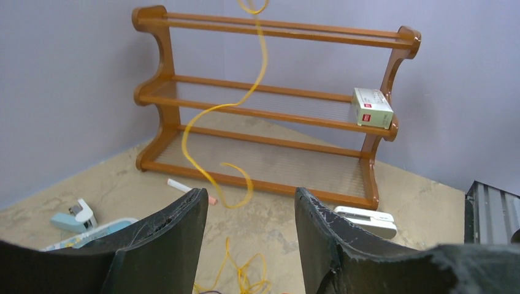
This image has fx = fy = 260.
Operator: If you were moving the small white box located at [374, 113] instead, would you move it left or right, as the camera sees it, to put it dead centre?
Robot: left
Operator: If this photo were flipped top-to-bottom, on which side would the white stapler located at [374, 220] appear, left or right?
Robot: right
